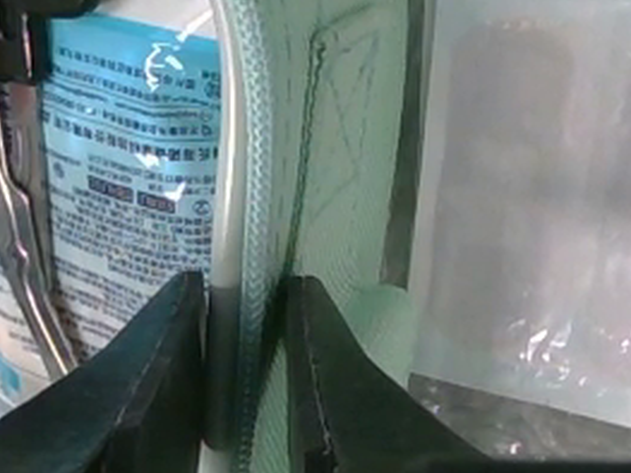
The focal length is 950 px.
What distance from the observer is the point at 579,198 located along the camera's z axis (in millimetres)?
192

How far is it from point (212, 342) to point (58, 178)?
0.09 metres

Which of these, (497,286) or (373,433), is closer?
(373,433)

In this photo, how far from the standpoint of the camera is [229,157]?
12.1 centimetres

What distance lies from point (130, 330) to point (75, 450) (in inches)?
1.49

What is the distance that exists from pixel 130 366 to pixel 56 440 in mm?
21

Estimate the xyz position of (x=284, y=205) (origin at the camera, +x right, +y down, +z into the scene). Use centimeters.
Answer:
(-0.4, -0.4, 12.8)

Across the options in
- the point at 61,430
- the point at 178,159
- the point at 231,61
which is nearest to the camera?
the point at 61,430

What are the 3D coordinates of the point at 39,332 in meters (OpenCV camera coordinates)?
(-0.065, 0.023, 0.222)

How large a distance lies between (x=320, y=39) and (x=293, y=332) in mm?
41

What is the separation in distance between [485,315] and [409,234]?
0.02 m

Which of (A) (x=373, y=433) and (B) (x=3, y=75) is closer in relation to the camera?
(A) (x=373, y=433)

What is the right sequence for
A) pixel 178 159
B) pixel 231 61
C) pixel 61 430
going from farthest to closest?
pixel 178 159, pixel 231 61, pixel 61 430

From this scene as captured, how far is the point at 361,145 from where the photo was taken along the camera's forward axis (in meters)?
0.16

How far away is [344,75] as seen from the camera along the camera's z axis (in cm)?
14.3

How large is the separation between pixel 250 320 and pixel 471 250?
8.4cm

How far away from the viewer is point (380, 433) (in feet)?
0.28

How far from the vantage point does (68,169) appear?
200 millimetres

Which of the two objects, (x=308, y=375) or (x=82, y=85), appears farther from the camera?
(x=82, y=85)

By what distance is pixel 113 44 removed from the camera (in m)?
0.18

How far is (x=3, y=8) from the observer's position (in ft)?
0.61

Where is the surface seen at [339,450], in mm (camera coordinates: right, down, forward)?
(2, 18, 81)

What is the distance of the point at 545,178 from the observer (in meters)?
0.19
